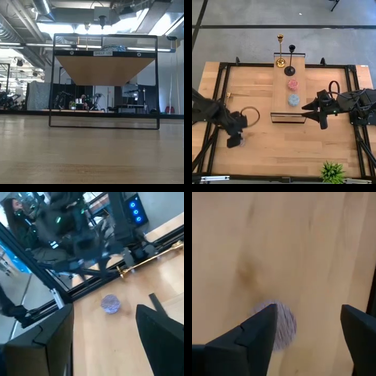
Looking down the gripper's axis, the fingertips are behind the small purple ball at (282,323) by 9.3 centimeters.
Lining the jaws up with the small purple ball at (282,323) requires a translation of 2.4 centimeters to the left and 7.1 centimeters down.
